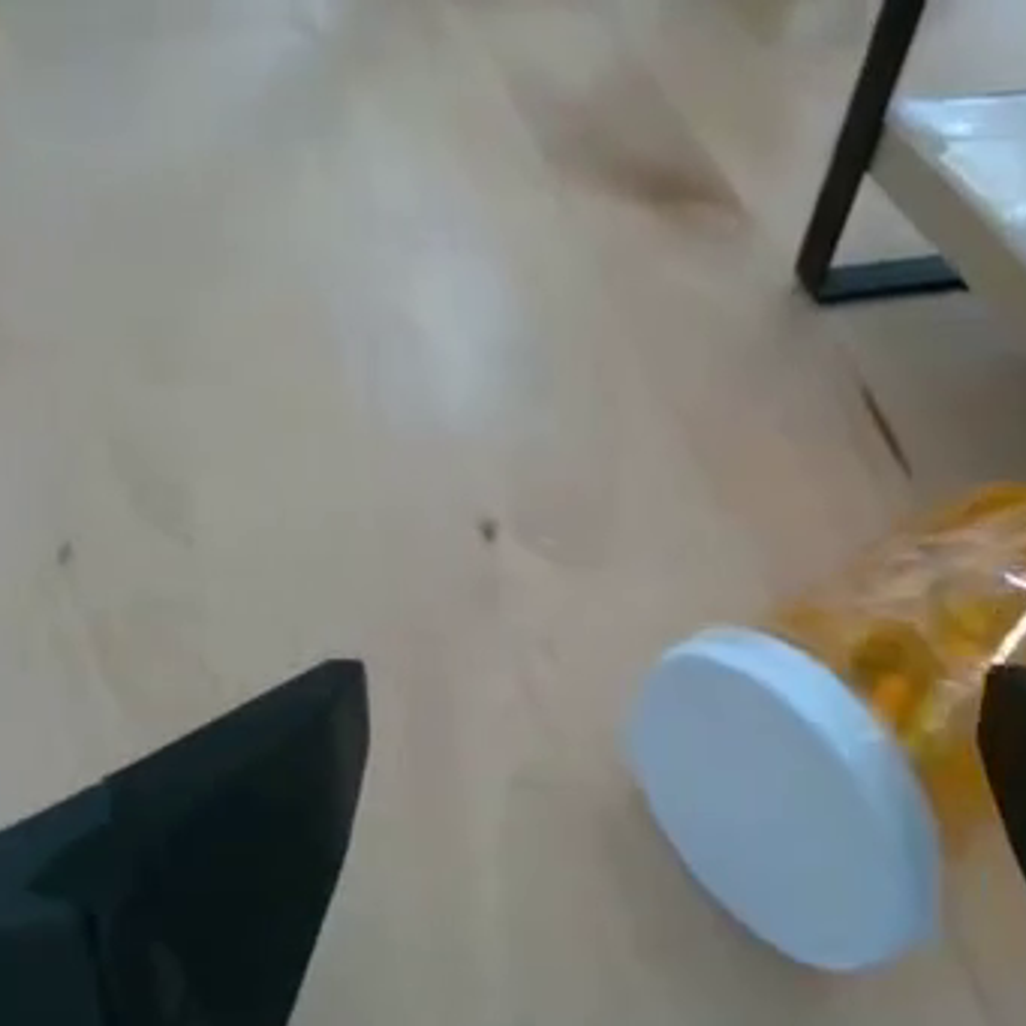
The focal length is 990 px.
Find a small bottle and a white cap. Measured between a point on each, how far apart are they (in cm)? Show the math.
Small bottle: pixel (807, 711), depth ≈ 10.9 cm
White cap: pixel (765, 756), depth ≈ 11.8 cm
Gap across the image ≈ 0.8 cm
Depth gap = 11.8 - 10.9 = 0.9 cm
Distance = √(gap across the image² + depth gap²) = √(0.8² + 0.9²) = 1.2 cm
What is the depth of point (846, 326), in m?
0.227
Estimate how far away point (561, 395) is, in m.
0.201
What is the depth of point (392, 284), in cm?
21.7
